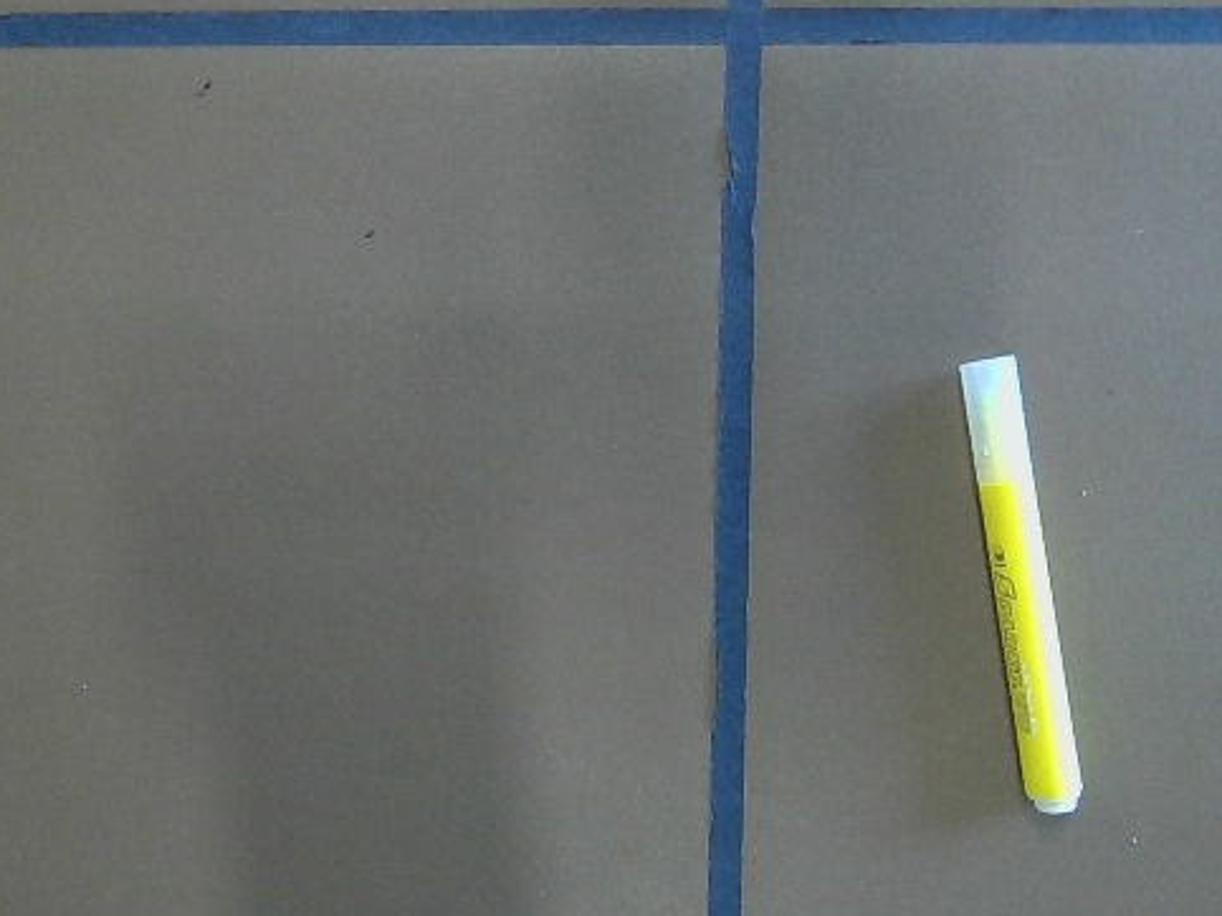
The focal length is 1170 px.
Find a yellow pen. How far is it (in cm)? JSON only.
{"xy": [1020, 588], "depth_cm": 33.7}
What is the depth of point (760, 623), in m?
0.349
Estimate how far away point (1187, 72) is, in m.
0.334
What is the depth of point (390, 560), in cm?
35.2
